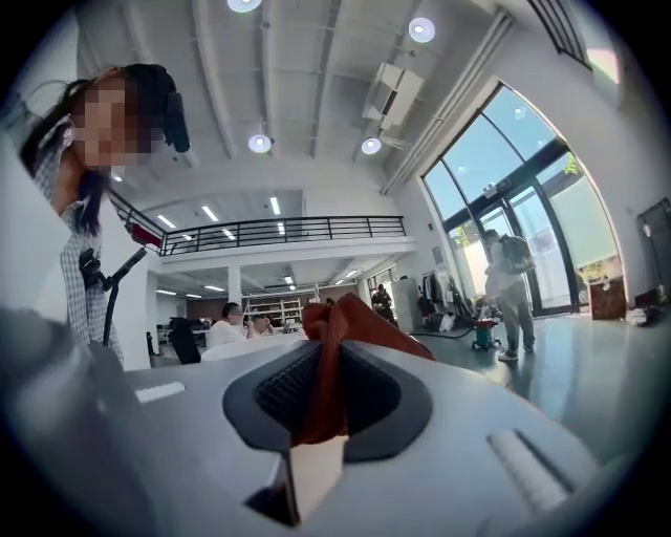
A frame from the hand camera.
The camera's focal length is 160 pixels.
Give me the depth of the surface at <424, 327>. Give it in feet. No need to be exact. Reply in plain English. I'd estimate 12 ft.
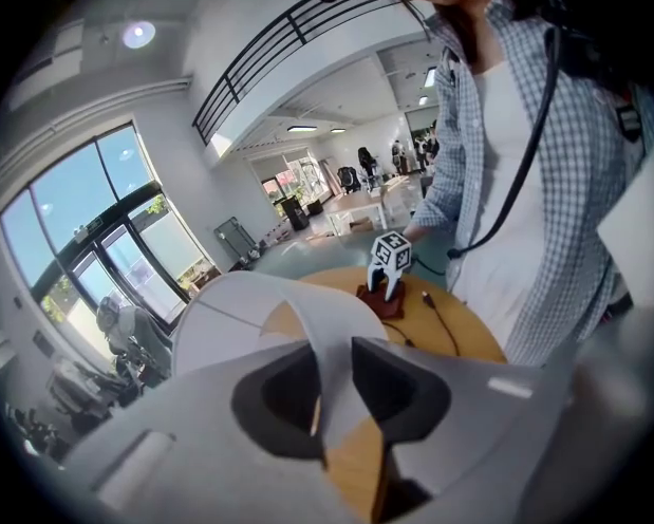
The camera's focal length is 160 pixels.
Give me the depth of the surface at <220, 224>. Give it in feet. No need to be exact. Reply in plain English. I'd estimate 10 ft.
